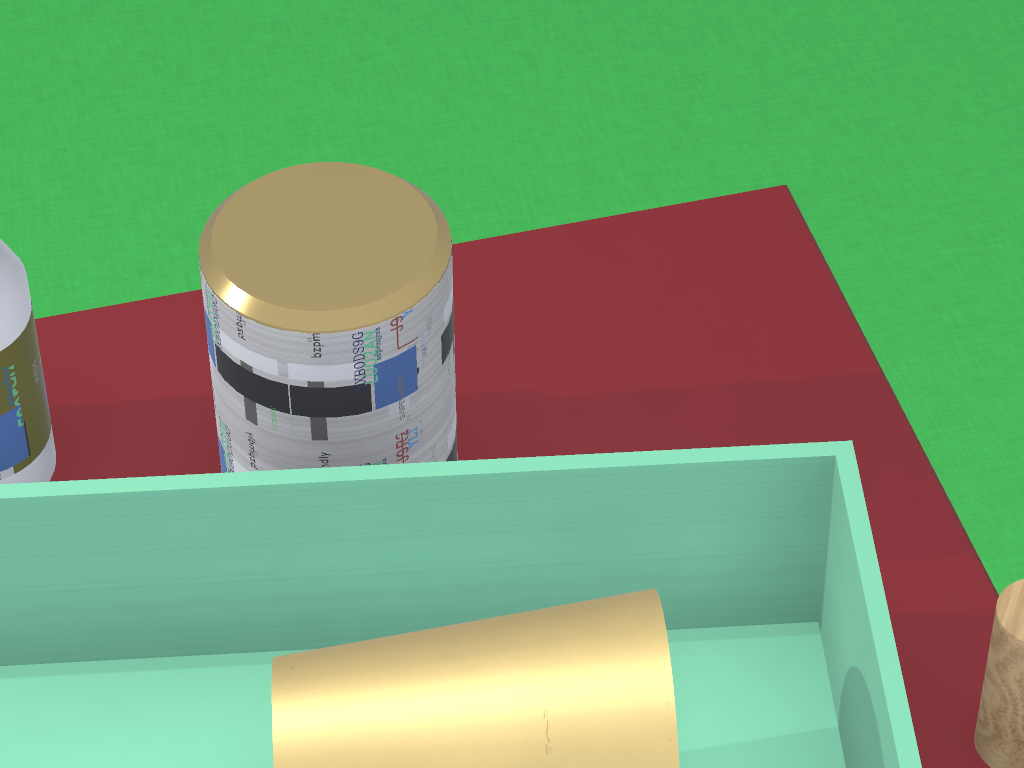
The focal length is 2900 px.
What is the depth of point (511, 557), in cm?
84.8
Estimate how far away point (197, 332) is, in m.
0.97
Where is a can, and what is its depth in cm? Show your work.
Position in the image: (330, 321)
Opposite edges: (320, 162), (336, 466)
Size in the image = sqrt((336 - 320)**2 + (466 - 162)**2) = 304 px
True size ~ 9.1 cm
Distance from the camera = focal length * true size / size in the image = 2900 * 9.1 / 304 = 86.8 cm
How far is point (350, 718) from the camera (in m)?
0.76
